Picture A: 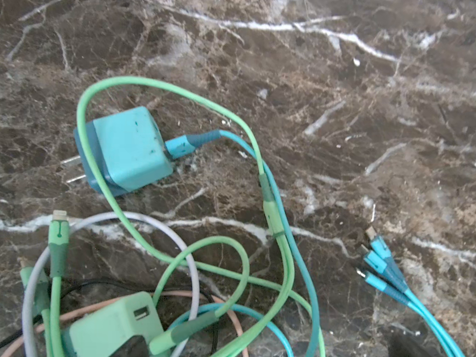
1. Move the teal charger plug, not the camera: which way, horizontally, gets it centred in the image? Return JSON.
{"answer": "right"}
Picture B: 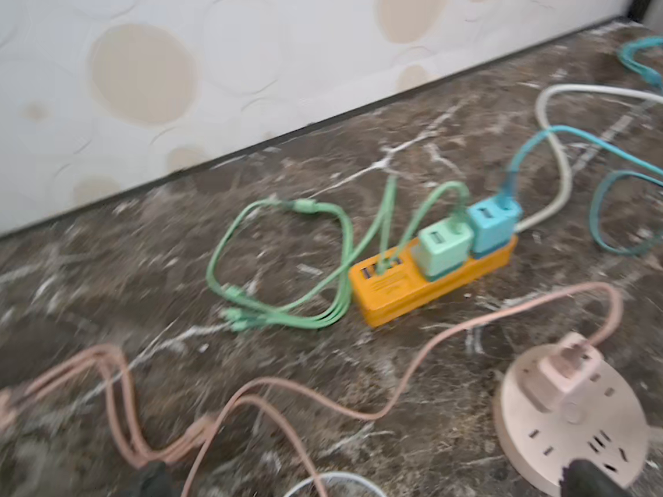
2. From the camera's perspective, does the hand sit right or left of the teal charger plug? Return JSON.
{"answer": "left"}
